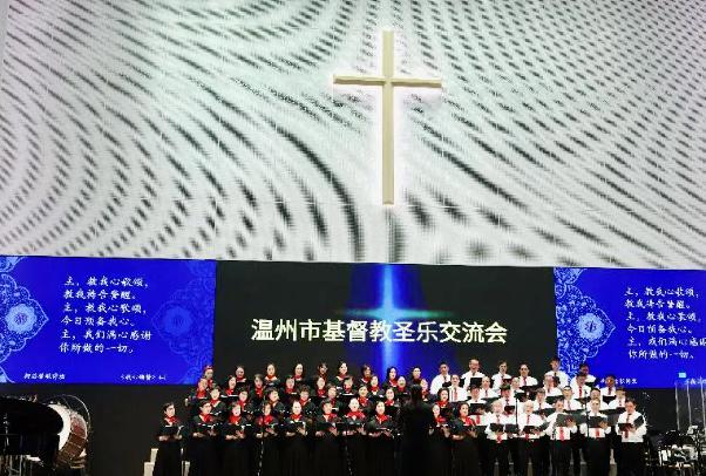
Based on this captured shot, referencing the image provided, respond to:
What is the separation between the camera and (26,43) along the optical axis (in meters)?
12.0

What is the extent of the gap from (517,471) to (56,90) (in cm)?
844

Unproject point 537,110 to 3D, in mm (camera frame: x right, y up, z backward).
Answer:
(2905, 2001, -12695)

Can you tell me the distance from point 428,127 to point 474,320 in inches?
120

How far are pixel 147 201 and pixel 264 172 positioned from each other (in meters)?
1.76

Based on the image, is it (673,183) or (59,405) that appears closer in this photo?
(59,405)

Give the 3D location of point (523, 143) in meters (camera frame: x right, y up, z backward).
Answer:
(2.66, 1.47, -12.59)

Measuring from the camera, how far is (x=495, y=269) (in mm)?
12281

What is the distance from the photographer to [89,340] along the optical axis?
11.4m

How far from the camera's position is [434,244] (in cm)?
1216

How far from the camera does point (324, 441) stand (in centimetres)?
1002

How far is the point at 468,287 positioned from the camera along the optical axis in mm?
12188

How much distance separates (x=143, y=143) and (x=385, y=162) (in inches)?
141

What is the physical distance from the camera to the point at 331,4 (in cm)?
1270

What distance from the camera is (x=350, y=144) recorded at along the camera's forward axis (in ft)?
40.1

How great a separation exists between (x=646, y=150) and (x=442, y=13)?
3.91 meters

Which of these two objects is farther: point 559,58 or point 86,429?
point 559,58

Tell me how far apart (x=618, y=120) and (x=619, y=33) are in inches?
58.5

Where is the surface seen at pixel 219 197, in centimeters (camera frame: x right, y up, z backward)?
(-196, 60, -1191)

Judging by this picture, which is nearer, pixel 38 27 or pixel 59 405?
pixel 59 405

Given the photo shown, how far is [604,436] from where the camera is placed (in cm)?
1036
